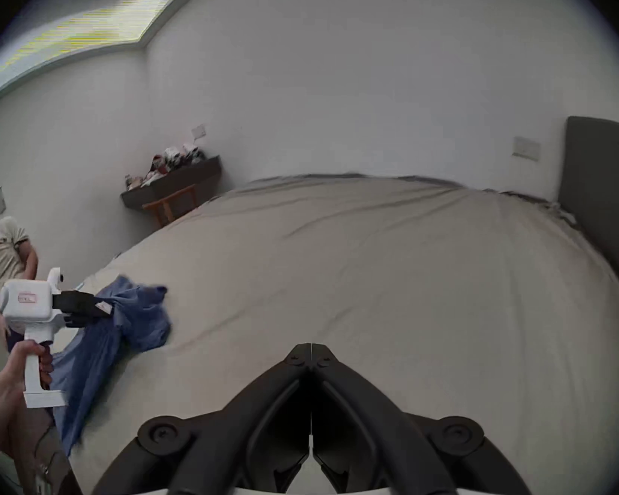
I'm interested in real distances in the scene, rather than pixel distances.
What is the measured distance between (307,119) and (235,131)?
0.544 meters

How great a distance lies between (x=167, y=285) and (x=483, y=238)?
0.696 metres

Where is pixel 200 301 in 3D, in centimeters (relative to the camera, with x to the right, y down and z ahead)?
(-19.8, 9.6, 34.9)

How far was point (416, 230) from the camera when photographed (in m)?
0.413

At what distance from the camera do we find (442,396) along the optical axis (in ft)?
0.527

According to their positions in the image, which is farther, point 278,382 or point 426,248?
point 426,248

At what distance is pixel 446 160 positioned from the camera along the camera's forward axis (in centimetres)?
83.5

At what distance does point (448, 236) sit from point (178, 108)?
2.096m

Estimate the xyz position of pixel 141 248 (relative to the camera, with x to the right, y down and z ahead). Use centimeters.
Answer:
(-61.9, -0.6, 62.9)

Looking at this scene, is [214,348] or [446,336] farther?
[214,348]

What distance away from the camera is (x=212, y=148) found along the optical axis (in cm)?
142.4

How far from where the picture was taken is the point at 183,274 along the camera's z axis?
429 millimetres

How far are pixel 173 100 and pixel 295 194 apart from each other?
1739 mm

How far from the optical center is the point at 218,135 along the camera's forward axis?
134.5 cm

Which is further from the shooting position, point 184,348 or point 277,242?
point 277,242

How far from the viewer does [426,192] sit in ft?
1.856

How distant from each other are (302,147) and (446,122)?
0.776m

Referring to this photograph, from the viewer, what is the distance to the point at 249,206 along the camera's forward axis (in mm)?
682

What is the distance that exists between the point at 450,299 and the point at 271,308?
0.270 meters

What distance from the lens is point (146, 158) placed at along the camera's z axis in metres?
1.607

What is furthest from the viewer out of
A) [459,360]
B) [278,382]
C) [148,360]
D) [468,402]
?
[148,360]

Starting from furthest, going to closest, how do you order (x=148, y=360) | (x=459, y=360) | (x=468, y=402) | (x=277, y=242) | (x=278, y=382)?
(x=277, y=242) > (x=148, y=360) > (x=459, y=360) > (x=468, y=402) > (x=278, y=382)

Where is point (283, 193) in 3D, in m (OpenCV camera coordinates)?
(-0.088, -0.186, 0.720)
